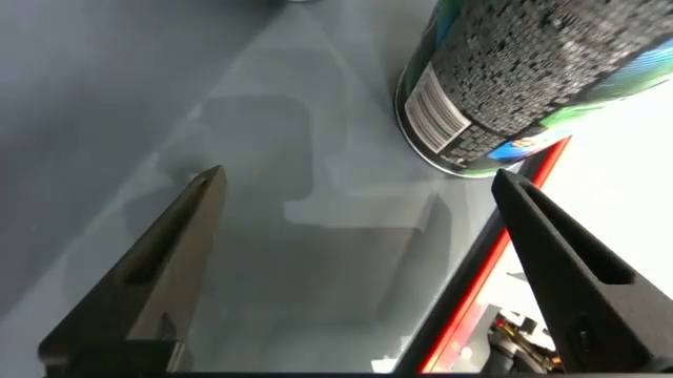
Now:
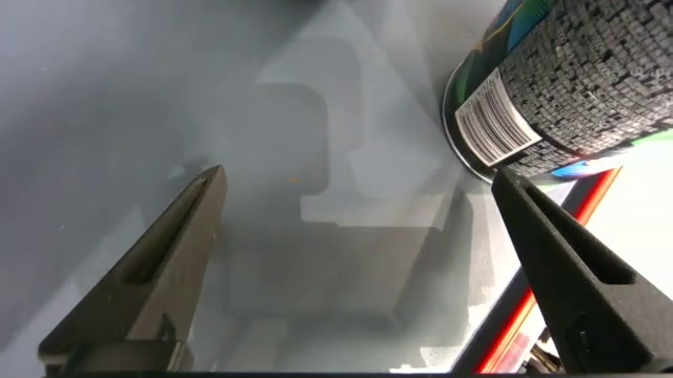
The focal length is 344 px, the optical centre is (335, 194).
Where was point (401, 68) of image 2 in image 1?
[357, 67]
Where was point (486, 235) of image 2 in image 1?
[441, 217]
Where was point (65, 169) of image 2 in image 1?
[41, 175]
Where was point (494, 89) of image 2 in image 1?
[430, 81]
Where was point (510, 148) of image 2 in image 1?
[450, 134]
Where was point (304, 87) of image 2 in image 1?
[267, 88]
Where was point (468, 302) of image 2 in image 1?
[426, 280]
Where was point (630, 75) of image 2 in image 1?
[520, 61]
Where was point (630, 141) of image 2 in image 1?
[538, 120]
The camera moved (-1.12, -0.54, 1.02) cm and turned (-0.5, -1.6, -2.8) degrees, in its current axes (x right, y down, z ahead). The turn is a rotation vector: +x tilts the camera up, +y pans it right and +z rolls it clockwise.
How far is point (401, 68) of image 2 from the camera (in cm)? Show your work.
Same point in image 1: (357, 67)
Lens distortion: small
With the camera's turn undone = (357, 67) rotated by (0.5, 1.6, 2.8) degrees = (373, 65)
Disparity in x = 373 - 401 = -28 px
Pixels from centre = 373 - 335 = 38 px
Depth = (focal length * move right - pixels from centre * move ahead) / disparity = (344 * (-1.12) - 38 * 1.02) / (-28) = (-385.28 - 38.76) / (-28) = -424.04 / (-28) = 15.1 cm
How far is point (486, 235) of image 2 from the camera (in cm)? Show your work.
Same point in image 1: (441, 217)
Lens distortion: small
With the camera's turn undone = (441, 217) rotated by (0.5, 1.6, 2.8) degrees = (450, 220)
Disparity in x = 450 - 486 = -36 px
Pixels from centre = 450 - 335 = 115 px
Depth = (focal length * move right - pixels from centre * move ahead) / disparity = (344 * (-1.12) - 115 * 1.02) / (-36) = (-385.28 - 117.3) / (-36) = -502.58 / (-36) = 14.0 cm
